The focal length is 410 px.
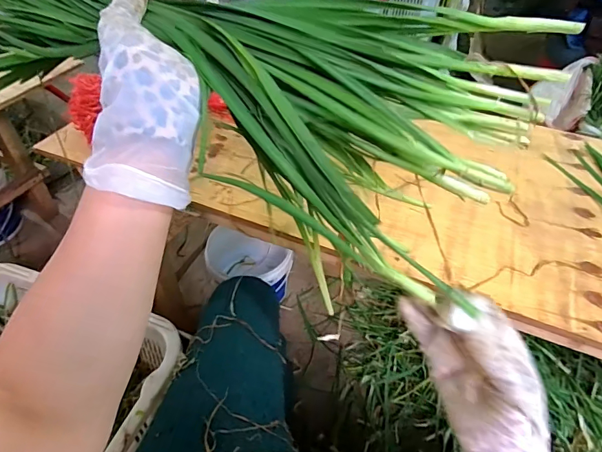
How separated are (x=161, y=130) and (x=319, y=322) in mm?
1025

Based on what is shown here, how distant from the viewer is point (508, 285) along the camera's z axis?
0.509 metres

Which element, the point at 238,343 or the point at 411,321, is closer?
the point at 411,321

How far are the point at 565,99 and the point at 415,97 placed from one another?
5.207ft

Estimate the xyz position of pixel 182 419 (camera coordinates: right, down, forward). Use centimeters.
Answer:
(-14.7, 23.7, 51.5)

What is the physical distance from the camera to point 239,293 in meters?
0.642

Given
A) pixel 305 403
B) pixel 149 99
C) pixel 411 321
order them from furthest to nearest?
pixel 305 403
pixel 411 321
pixel 149 99

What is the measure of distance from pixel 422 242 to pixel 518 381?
0.937 feet

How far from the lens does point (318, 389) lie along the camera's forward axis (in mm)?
1057

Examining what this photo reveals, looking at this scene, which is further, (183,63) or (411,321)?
(411,321)

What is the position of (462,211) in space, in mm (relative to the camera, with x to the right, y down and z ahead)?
(236, -23, 599)

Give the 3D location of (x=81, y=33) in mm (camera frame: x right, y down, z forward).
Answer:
(-161, -141, 289)

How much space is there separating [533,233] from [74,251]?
1.858ft

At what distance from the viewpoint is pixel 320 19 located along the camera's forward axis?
27.2cm

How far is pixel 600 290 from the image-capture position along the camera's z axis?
50.8cm

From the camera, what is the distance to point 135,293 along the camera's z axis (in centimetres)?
27.1

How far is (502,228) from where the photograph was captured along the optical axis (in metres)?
0.575

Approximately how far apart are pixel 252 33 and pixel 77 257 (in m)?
0.188

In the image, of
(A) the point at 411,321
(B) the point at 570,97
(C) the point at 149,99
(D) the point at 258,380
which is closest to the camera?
(C) the point at 149,99

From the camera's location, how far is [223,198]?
60.3cm

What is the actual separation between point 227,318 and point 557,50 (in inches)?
78.91

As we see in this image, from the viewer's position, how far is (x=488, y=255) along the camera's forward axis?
54.0 centimetres

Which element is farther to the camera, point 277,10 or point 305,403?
point 305,403
